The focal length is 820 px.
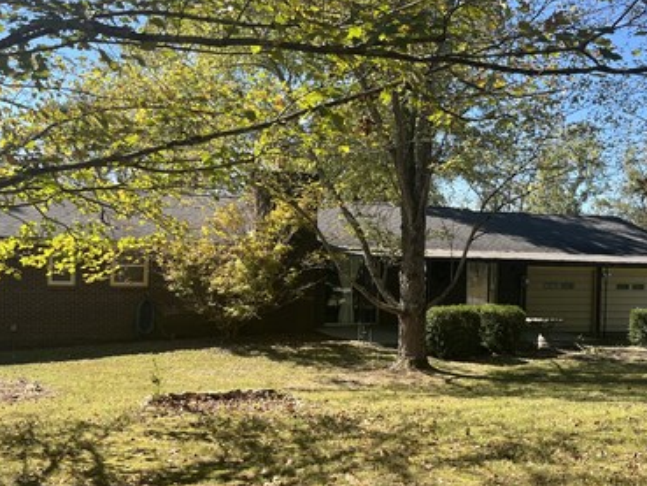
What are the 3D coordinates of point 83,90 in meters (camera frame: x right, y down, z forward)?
(-2.31, -1.47, 7.83)

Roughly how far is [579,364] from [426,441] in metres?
10.3

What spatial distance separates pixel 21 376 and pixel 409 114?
8611 mm

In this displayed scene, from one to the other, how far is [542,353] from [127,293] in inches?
412

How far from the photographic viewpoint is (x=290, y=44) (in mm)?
4794

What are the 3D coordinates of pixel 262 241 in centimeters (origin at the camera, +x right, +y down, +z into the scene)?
(-144, -4, 1918)

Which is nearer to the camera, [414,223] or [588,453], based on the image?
[588,453]

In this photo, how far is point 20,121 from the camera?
277 inches

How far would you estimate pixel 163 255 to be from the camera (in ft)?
63.9

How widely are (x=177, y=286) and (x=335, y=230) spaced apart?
6257 mm

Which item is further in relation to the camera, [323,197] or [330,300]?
[330,300]

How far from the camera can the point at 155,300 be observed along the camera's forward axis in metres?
21.5

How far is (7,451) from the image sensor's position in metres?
8.22

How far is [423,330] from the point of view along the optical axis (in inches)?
644

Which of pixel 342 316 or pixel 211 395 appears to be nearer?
pixel 211 395

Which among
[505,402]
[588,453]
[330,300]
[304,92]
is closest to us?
[304,92]

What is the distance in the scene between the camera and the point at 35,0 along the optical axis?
190 inches

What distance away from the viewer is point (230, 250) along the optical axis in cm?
1942

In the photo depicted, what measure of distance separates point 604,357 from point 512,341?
2.03m

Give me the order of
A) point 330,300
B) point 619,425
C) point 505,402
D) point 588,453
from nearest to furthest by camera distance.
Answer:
point 588,453 < point 619,425 < point 505,402 < point 330,300

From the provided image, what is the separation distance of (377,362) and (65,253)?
9.19m

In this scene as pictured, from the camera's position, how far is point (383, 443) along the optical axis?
27.4 ft

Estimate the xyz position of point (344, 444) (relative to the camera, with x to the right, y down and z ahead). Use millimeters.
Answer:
(208, 2028, 8315)
